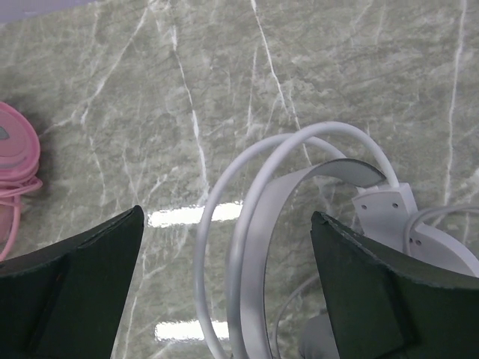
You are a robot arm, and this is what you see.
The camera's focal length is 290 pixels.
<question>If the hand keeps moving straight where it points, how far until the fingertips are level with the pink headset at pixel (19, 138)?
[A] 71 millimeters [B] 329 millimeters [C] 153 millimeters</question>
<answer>[C]</answer>
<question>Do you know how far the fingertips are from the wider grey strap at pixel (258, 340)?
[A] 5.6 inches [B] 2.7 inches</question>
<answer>[B]</answer>
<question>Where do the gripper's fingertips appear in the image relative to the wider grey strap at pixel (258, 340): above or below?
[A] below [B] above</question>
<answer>[B]</answer>
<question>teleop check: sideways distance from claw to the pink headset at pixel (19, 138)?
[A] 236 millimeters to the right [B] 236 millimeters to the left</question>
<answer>[B]</answer>
